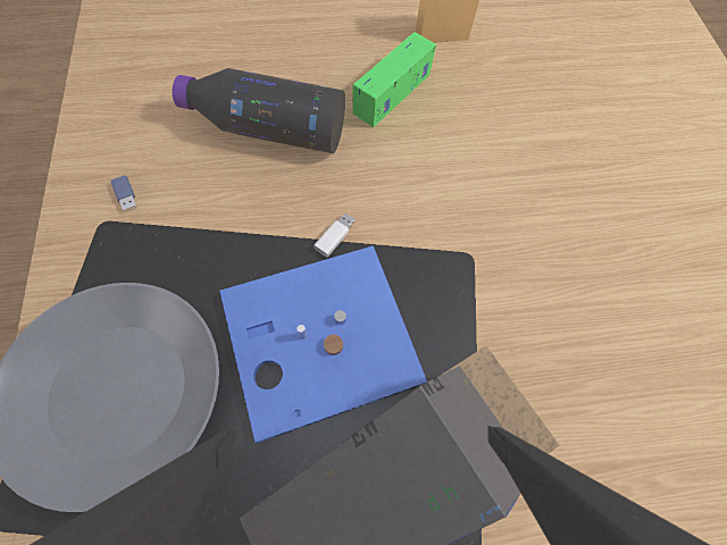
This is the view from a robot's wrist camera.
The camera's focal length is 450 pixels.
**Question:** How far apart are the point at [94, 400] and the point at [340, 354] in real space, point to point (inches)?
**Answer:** 7.4

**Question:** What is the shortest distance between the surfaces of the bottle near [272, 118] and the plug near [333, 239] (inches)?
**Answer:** 2.4

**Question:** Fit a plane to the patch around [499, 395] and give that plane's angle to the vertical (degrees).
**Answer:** 90

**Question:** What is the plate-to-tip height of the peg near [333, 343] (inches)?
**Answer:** 0.3

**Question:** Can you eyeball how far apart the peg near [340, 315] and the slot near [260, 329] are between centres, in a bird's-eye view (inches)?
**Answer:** 2.5

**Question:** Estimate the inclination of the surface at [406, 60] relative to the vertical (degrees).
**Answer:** 89

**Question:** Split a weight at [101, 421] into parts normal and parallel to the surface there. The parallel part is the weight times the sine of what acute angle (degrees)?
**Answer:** 0

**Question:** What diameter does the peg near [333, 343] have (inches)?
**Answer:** 0.6

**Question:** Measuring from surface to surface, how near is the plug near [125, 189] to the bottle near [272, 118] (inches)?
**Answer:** 3.3

